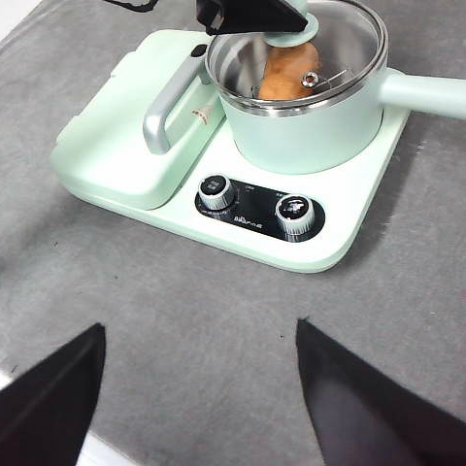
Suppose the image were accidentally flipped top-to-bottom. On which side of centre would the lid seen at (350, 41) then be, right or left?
right
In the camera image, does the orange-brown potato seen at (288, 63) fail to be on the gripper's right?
no
